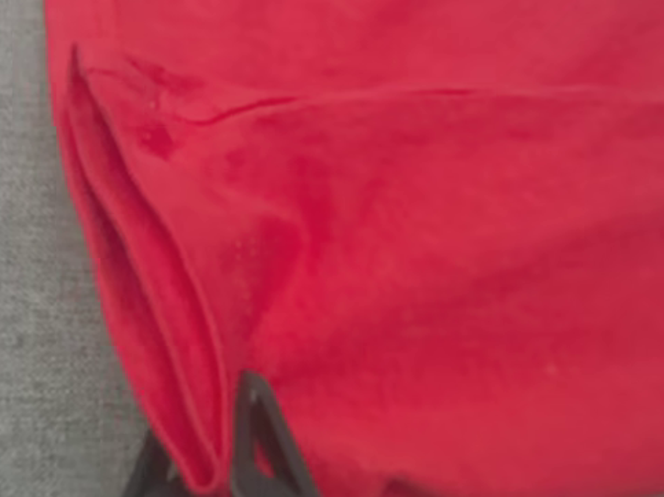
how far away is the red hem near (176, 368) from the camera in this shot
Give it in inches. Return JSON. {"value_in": 4.0}
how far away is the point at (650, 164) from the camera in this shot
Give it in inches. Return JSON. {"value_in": 6.1}
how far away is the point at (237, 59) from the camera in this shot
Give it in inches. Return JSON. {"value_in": 6.2}
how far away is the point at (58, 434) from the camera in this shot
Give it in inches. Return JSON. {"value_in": 4.0}
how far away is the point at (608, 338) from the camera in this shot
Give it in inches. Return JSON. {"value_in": 5.2}
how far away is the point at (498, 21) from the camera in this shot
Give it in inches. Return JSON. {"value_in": 7.4}
